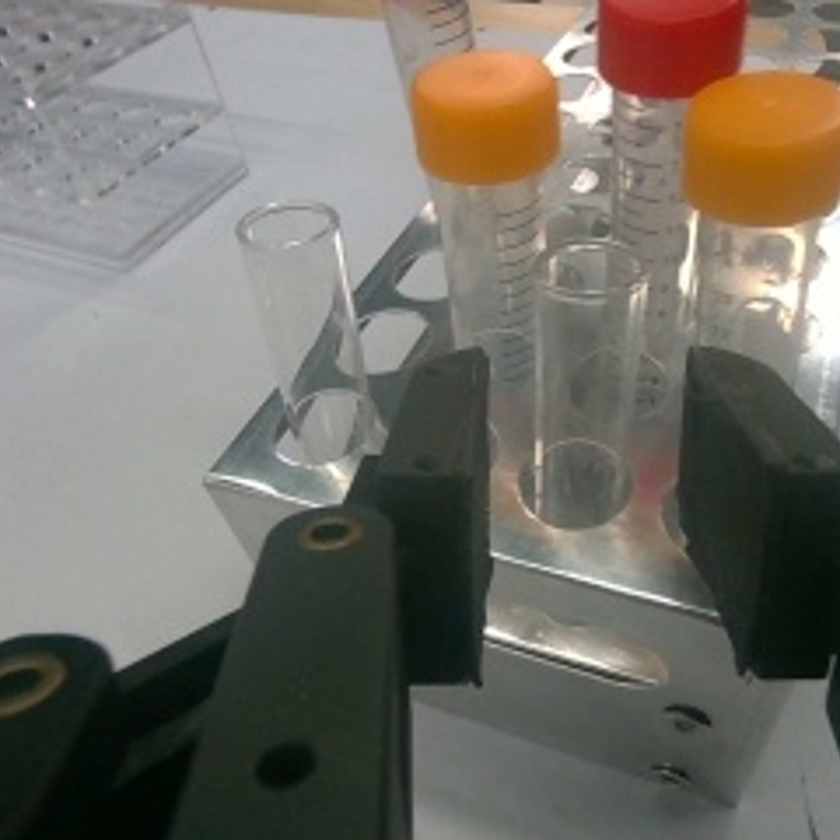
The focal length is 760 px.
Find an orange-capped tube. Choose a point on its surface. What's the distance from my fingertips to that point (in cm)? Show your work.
Where the fingertips would meet: at (591, 464), depth ~ 11.2 cm
Orange-capped tube: at (771, 120), depth ~ 9.1 cm
Forward = object depth - fingertip depth = 9.1 - 11.2 = -2.1 cm
Right of the fingertips ~ 2.0 cm
Down from the fingertips ~ -4.2 cm
Total distance = sqrt(forward**2 + right**2 + down**2) = sqrt((-2.1)**2 + 2.0**2 + (-4.2)**2) = 5.1 cm
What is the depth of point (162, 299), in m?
0.291
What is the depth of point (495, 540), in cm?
12.1
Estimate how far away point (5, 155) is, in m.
0.289
